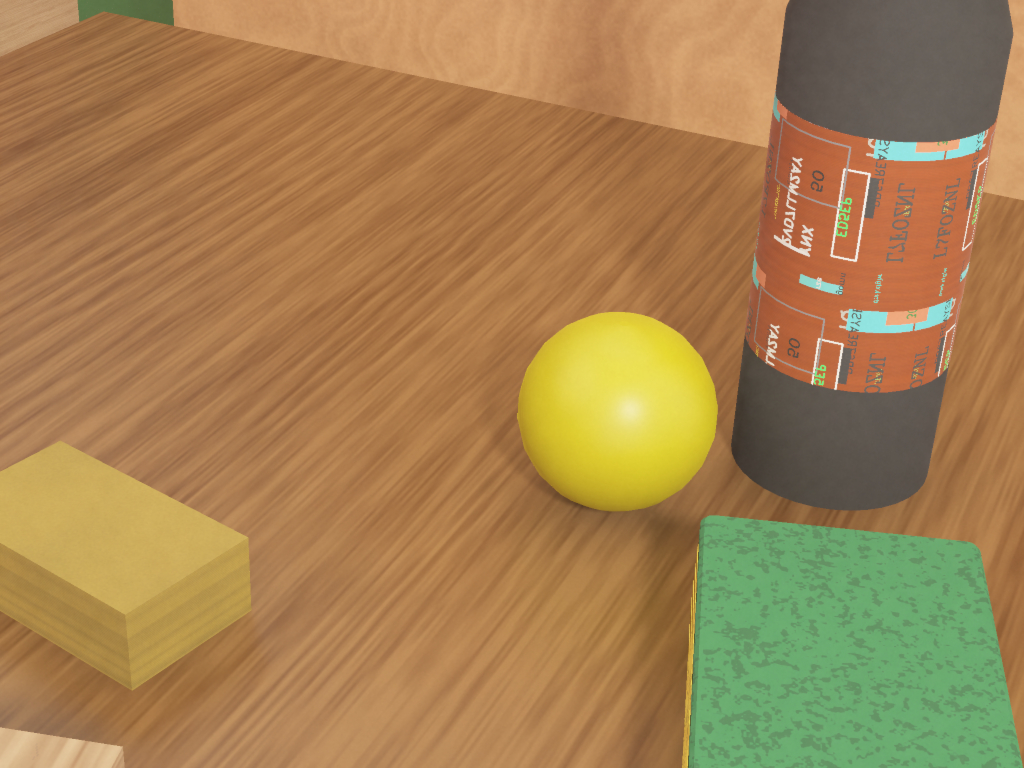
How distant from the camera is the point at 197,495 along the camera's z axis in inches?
19.40

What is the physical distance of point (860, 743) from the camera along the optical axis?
369 mm

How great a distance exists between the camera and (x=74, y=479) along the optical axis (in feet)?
1.495

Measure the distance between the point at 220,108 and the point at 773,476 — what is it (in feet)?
1.170

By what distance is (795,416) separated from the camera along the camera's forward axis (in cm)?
49.1

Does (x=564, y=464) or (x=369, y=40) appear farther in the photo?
(x=369, y=40)

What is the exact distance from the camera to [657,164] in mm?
720

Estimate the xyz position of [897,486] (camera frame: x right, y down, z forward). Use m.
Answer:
(0.113, 0.030, 0.501)

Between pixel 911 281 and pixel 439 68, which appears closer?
pixel 911 281

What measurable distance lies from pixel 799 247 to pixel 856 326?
0.027 m

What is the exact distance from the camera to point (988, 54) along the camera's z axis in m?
0.438

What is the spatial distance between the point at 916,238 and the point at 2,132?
0.422 metres

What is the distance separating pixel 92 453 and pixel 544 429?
0.140 meters

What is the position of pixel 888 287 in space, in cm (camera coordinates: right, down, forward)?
(10.2, -2.6, 46.4)

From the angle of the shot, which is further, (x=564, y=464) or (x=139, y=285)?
(x=139, y=285)

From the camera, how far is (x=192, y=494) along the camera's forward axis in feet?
1.618

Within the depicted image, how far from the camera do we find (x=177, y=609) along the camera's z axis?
42.2cm
